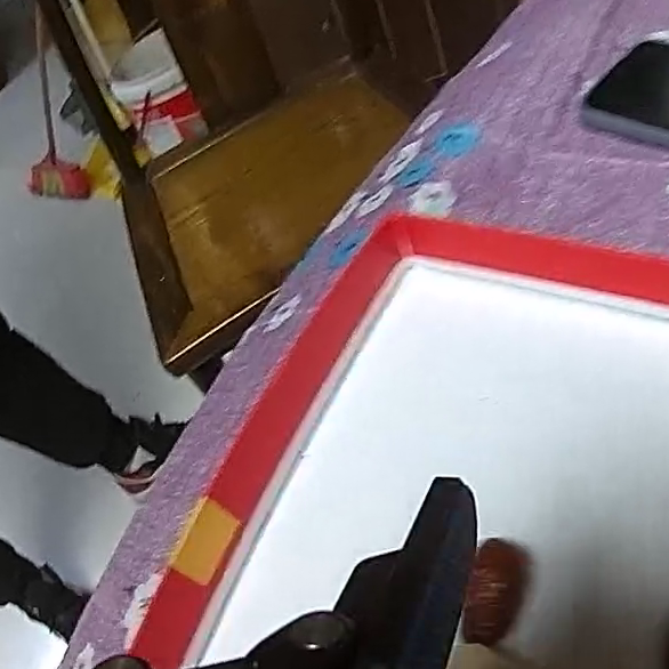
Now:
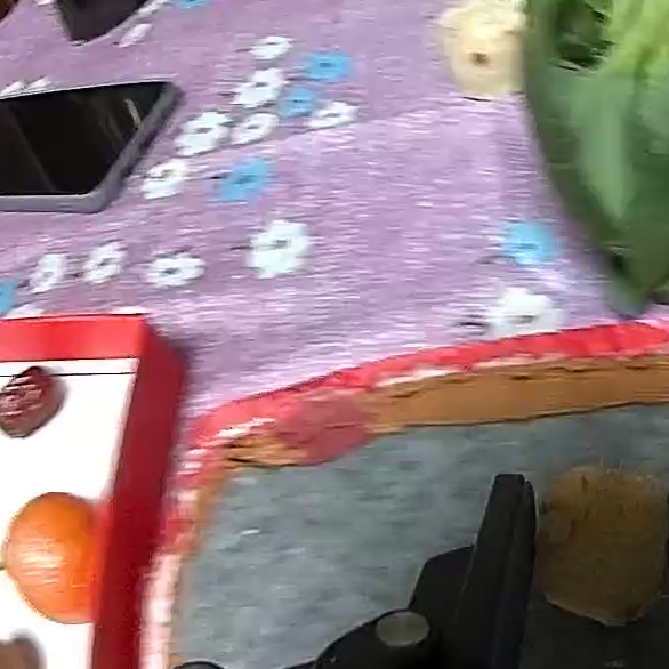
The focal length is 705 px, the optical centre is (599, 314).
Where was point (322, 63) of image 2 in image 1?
out of view
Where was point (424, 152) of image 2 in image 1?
out of view
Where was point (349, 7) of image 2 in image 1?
out of view
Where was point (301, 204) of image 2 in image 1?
out of view
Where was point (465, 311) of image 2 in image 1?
out of view
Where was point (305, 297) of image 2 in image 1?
out of view
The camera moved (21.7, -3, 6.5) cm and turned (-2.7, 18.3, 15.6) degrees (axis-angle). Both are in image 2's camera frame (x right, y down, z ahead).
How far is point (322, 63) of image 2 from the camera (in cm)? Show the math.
Same point in image 1: out of view, so can't triangulate
Depth by eye ≈ 27.6 cm
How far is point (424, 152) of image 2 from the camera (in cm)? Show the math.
Same point in image 1: out of view, so can't triangulate
Depth by eye ≈ 24.1 cm
